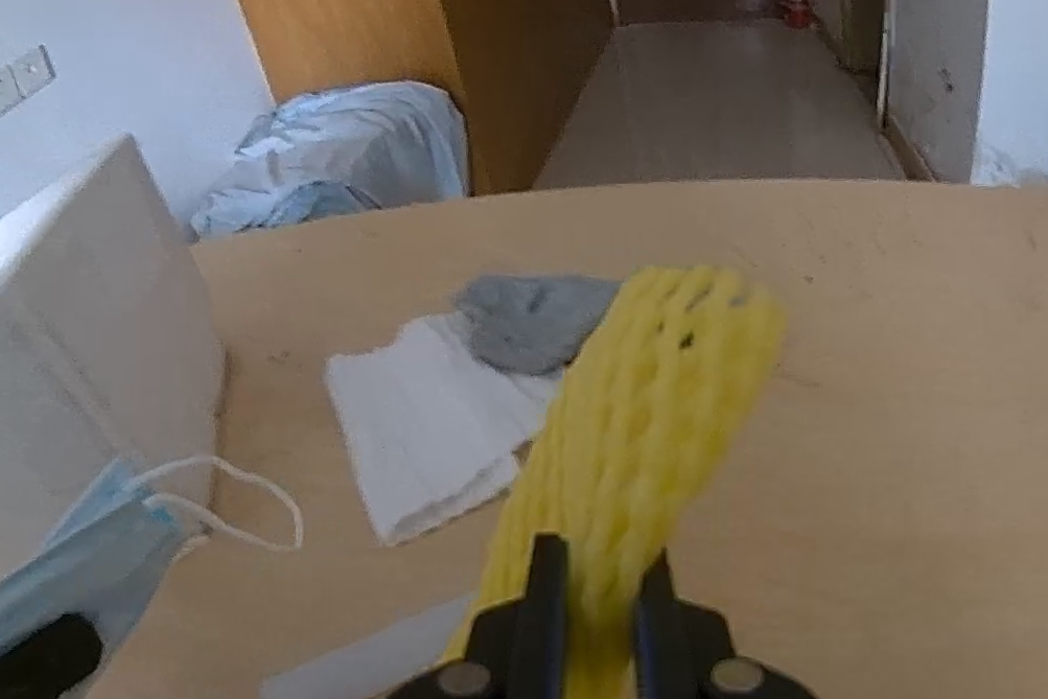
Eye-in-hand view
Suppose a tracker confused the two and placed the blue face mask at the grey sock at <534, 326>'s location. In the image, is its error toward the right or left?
right
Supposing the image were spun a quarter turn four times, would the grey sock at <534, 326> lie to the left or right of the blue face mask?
right
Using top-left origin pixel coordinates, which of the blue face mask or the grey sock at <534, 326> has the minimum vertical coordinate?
the grey sock
